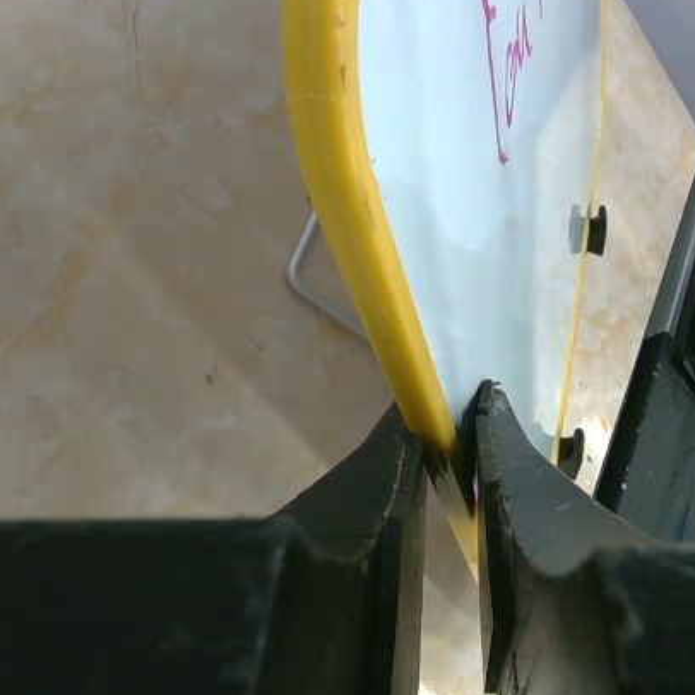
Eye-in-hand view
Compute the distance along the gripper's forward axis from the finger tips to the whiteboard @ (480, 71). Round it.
3 centimeters in the pointing direction.
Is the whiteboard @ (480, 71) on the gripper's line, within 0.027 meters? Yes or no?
No.
